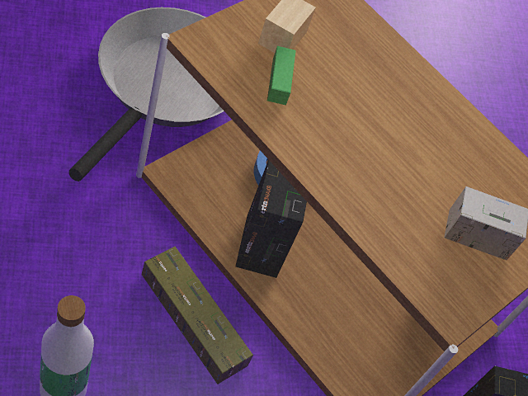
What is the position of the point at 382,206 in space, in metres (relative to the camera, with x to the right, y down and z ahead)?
(0.138, 0.010, 1.083)

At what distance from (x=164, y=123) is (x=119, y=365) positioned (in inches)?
15.78

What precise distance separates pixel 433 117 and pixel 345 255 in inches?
11.62

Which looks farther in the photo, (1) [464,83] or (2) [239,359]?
(1) [464,83]

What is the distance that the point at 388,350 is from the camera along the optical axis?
4.310ft

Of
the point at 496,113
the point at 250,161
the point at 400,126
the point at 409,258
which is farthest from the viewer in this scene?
the point at 496,113

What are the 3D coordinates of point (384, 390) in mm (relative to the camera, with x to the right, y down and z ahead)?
(166, 265, 1278)

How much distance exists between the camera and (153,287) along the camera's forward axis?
129.4cm

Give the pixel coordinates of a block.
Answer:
(281,75)

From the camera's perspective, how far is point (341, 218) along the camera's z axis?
3.482 ft

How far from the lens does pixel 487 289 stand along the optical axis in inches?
41.40

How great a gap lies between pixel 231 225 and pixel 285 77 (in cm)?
31.7

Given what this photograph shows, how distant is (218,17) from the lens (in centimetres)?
119.3

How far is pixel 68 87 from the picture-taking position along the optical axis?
146.8 cm

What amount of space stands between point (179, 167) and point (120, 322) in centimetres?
26.6

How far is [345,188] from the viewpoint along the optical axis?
3.563 feet

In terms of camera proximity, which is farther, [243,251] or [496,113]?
[496,113]

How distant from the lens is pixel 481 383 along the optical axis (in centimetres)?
119.6
